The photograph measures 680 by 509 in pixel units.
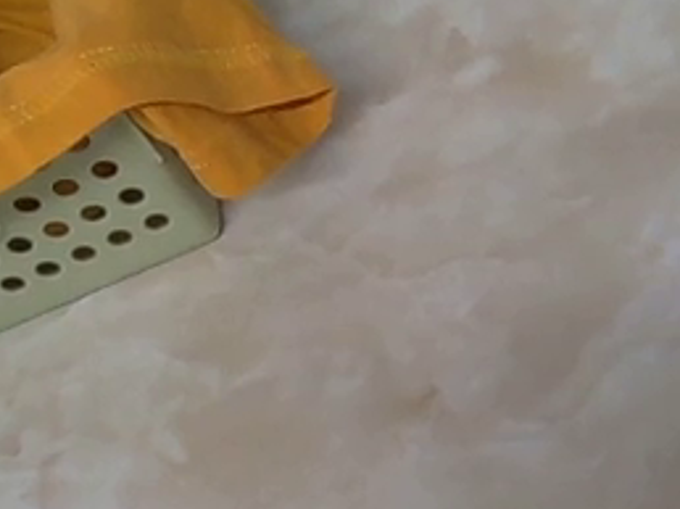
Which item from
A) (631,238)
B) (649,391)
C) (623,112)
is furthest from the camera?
(623,112)

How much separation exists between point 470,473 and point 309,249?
0.107 m

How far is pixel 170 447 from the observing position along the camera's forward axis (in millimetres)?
336

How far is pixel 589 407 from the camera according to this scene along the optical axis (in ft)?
0.923

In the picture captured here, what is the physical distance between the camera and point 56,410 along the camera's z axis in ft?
1.200

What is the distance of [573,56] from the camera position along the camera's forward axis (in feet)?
1.178

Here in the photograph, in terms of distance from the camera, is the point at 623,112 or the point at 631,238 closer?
the point at 631,238

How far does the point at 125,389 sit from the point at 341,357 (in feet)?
0.267

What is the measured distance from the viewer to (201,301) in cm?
36.6

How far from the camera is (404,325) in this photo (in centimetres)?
32.4

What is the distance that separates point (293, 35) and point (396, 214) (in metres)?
0.112

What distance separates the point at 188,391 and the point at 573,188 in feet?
0.464

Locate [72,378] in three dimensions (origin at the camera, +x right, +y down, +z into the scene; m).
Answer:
(-0.094, 0.044, 0.371)

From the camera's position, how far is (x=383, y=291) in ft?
1.101

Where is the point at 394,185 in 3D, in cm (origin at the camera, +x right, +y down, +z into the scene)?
(1.9, -2.3, 35.9)

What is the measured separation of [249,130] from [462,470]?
131 mm

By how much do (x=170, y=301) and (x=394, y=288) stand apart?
0.087m

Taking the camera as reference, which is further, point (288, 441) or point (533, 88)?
point (533, 88)

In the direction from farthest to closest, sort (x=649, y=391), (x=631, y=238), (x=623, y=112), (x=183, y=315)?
(x=183, y=315) > (x=623, y=112) > (x=631, y=238) > (x=649, y=391)

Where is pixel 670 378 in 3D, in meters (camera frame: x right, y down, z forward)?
(0.090, 0.034, 0.276)

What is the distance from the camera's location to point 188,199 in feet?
1.181

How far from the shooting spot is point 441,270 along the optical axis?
1.085ft

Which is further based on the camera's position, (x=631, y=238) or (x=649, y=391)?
(x=631, y=238)
